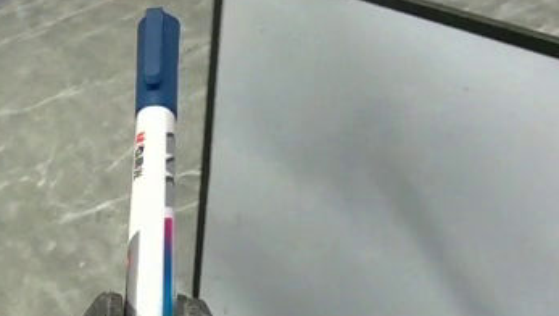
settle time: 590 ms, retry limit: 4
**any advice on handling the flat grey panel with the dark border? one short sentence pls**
Hold it by its dark edges so the smooth grey face doesn't get scratched or smudged.

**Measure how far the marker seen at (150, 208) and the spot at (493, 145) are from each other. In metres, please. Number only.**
0.140

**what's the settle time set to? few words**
590 ms

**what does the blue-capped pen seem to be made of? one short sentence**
It looks like it's made of plastic.

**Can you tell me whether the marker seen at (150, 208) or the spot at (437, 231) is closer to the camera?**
marker seen at (150, 208)

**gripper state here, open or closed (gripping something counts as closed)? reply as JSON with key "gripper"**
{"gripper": "closed"}

